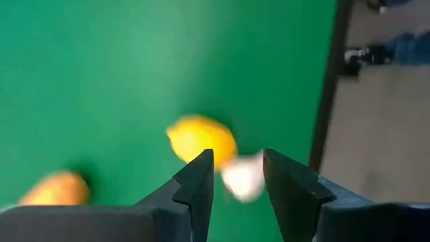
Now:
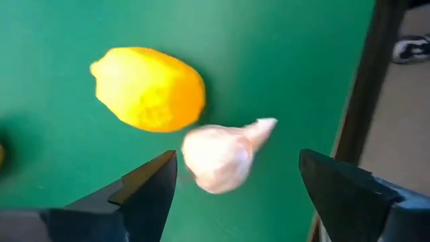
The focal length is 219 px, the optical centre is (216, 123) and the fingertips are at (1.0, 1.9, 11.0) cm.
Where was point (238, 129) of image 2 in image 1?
[251, 157]
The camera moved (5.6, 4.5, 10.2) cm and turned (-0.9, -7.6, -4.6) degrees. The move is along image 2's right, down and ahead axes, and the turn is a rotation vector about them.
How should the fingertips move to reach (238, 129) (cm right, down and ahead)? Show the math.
In image 1: (251, 157)
Lens distortion: small
With the camera's turn undone = (251, 157) rotated by (0.9, 7.6, 4.6) degrees = (279, 158)
Parallax in x = 279 - 238 = 41 px
Pixels from centre = 279 - 216 = 63 px
Depth = (focal length * move right - pixels from centre * move ahead) / parallax = (219 * 5.6 - 63 * 10.2) / 41 = (1226.4 - 642.6) / 41 = 583.8 / 41 = 14.2 cm
Right of the camera = (x - centre x) * depth / focal length = (238 - 216) * 14.2 / 219 = 1.4 cm
Down from the camera = (y - centre y) * depth / focal length = (129 - 123) * 14.2 / 219 = 0.4 cm
Offset = (right, down, depth) - fingertips = (1.4, 0.4, 14.2) - (1.0, 1.9, 11.0) = (0.4, -1.5, 3.2) cm
Between the fingers? no
